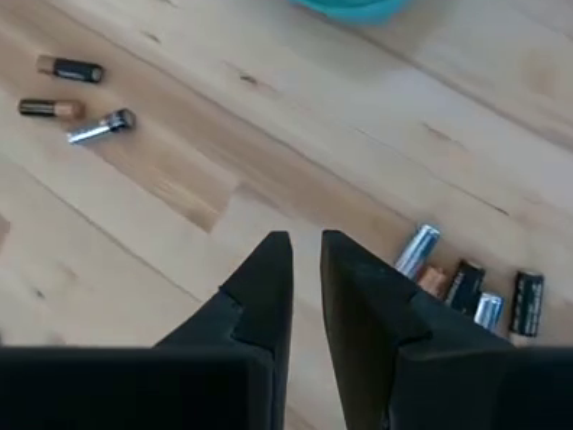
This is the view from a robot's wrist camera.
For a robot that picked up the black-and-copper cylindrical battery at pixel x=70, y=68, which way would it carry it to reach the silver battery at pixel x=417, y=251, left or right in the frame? right
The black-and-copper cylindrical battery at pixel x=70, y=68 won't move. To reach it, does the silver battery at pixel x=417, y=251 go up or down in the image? up
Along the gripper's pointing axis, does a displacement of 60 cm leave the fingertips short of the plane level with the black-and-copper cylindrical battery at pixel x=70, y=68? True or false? false
